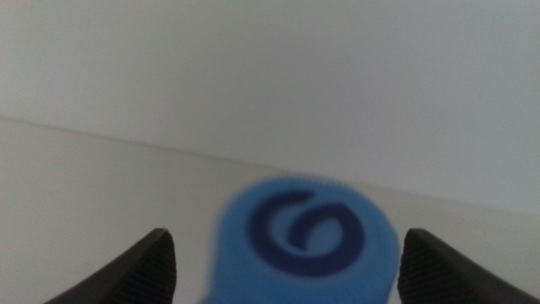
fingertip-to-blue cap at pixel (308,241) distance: 16.7 cm
